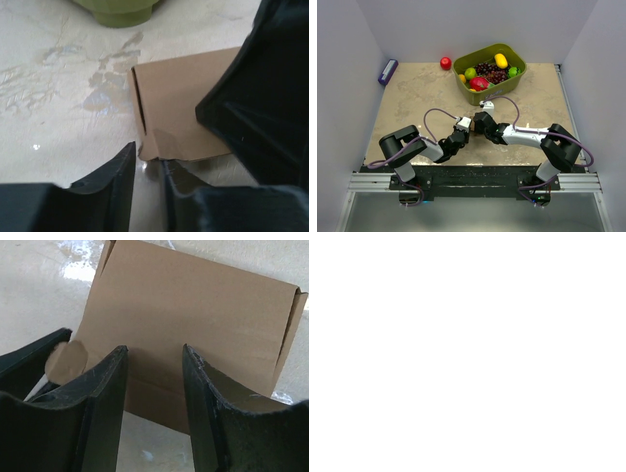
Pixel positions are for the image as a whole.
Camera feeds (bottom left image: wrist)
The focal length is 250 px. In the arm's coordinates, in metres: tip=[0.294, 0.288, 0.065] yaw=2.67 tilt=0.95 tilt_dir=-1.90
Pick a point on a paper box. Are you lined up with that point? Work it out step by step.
Paper box: pixel (196, 314)
Spot straight below the gripper: (157, 350)
Offset right in the image: about 0.024 m
Offset up in the image: about 0.023 m
Image right, in the arm's axes = (cos(yaw), sin(yaw)) = (cos(2.67), sin(2.67)) = (-0.891, 0.454)
Image up, in the arm's axes = (-sin(yaw), cos(yaw)) = (-0.454, -0.891)
Move = offset right * image right + offset up * image up = 0.024 * (-0.891, 0.454) + 0.023 * (-0.454, -0.891) = (-0.032, -0.010) m
New position = tip + move = (0.294, 0.288) + (-0.032, -0.010) = (0.262, 0.278) m
Distance to move = sqrt((-0.032)^2 + (-0.010)^2) = 0.034 m
Lined up (within 0.02 m)? 0.034 >= 0.02, so no
